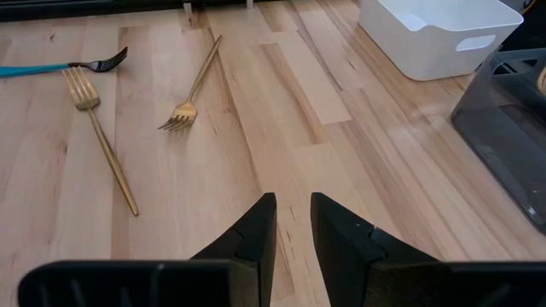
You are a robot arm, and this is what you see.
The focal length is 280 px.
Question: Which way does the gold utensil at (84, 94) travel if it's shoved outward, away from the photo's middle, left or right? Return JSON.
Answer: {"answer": "left"}

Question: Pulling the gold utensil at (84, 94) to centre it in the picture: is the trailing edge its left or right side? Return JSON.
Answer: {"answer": "left"}

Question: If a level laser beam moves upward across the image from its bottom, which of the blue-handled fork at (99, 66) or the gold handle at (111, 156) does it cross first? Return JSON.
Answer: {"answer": "the gold handle"}

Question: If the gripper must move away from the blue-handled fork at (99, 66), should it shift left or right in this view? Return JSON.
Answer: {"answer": "right"}

